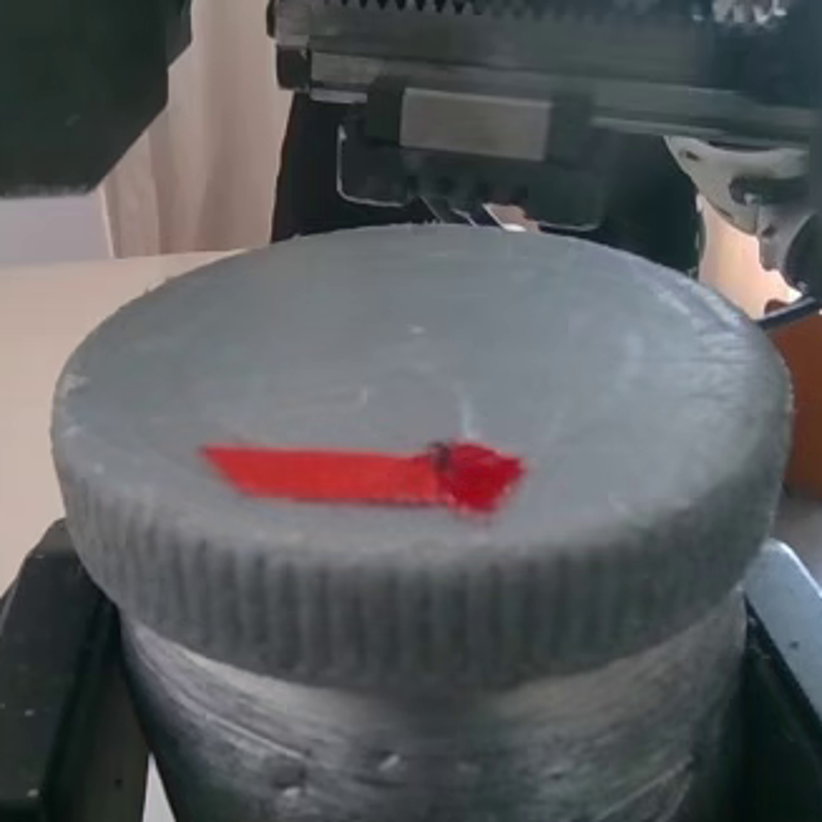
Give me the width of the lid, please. 4.4 centimetres
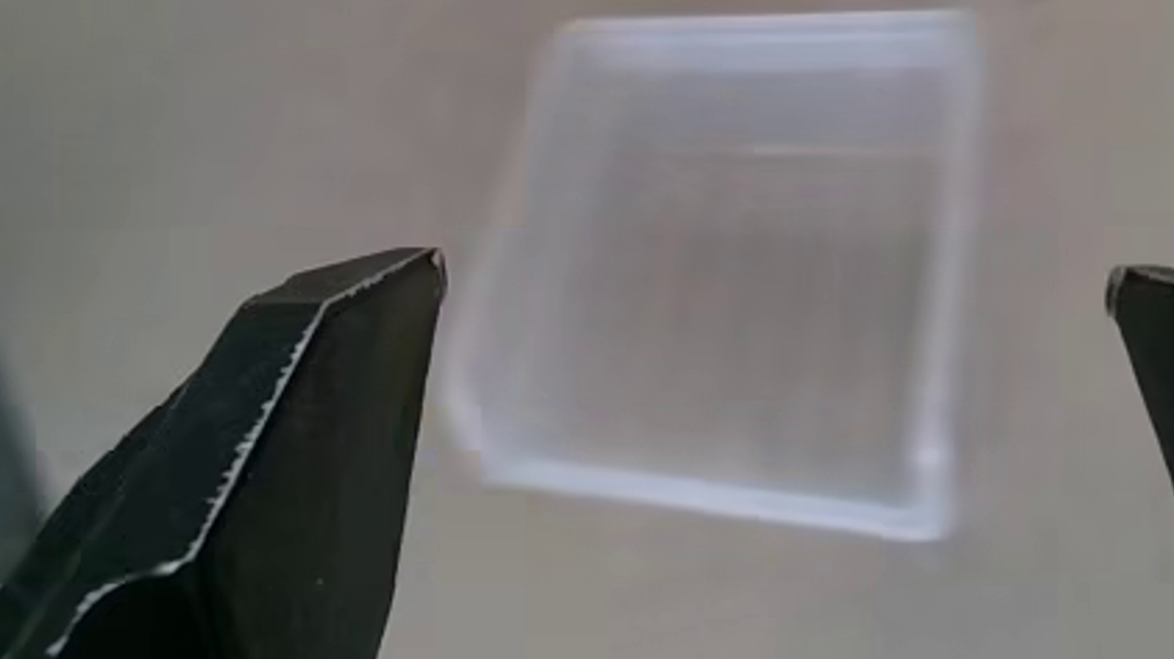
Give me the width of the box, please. 13.4 centimetres
